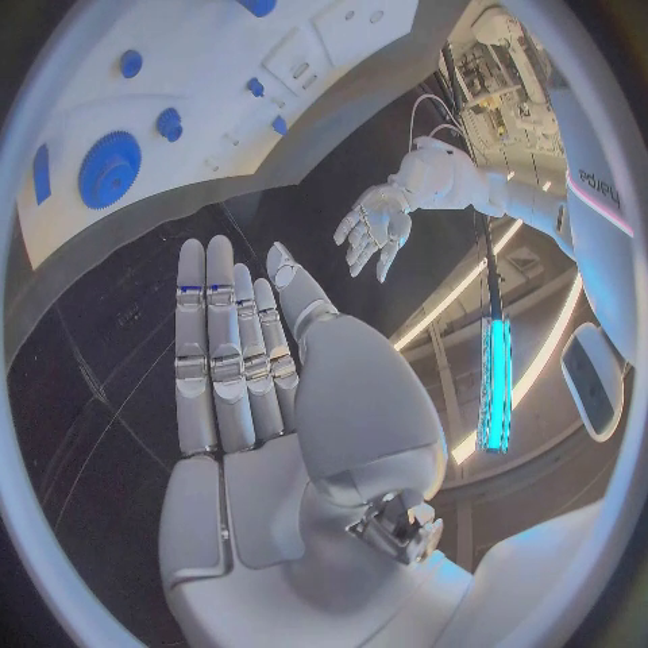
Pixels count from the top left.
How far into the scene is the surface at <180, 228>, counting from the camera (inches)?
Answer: 19.9 in.
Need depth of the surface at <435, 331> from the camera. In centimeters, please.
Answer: 244.1 cm.
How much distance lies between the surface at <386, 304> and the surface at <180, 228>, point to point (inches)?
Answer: 47.1 in.
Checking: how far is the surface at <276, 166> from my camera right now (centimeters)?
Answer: 39.8 cm.
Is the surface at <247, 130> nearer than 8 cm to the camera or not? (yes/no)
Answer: No.
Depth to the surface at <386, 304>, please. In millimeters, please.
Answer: 1193 mm.
